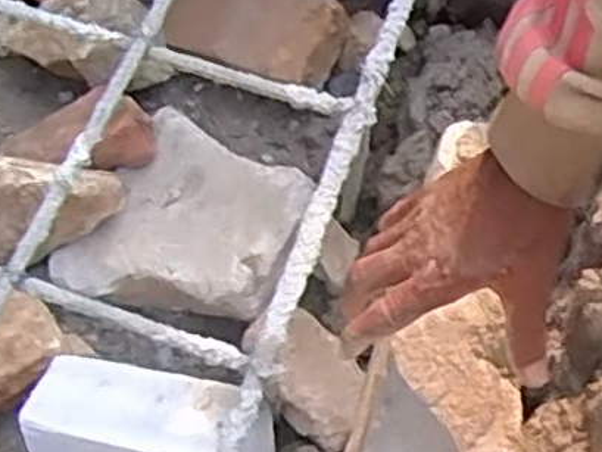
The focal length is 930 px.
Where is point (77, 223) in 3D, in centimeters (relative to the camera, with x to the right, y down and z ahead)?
(-20.6, -0.3, 84.5)

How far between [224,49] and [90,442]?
451 mm

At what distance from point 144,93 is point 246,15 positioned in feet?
0.47

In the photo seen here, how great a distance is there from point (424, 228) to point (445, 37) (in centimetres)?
45.0

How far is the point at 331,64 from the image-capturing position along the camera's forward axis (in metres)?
0.96

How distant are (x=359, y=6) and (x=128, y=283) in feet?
1.36

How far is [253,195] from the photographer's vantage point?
0.87 m

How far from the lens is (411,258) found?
0.56 meters

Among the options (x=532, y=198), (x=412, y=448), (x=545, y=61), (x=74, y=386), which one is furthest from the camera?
(x=74, y=386)

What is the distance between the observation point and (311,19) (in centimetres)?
94.1

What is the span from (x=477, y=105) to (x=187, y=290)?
1.054ft

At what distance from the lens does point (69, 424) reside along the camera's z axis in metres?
0.75

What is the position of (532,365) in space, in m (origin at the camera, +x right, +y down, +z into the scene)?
(0.137, 0.083, 0.552)

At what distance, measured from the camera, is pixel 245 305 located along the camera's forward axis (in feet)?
2.82

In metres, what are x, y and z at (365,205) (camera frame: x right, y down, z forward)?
(0.066, -0.021, 0.945)

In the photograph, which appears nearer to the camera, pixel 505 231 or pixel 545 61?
pixel 545 61

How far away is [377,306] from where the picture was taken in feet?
1.83

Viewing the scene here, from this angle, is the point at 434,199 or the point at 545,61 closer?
the point at 545,61

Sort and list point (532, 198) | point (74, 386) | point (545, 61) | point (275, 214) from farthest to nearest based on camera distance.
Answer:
point (275, 214) → point (74, 386) → point (532, 198) → point (545, 61)

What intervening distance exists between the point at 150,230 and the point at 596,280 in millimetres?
408

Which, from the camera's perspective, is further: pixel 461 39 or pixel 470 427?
pixel 461 39

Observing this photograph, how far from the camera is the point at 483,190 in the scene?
536mm

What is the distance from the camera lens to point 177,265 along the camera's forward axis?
2.786ft
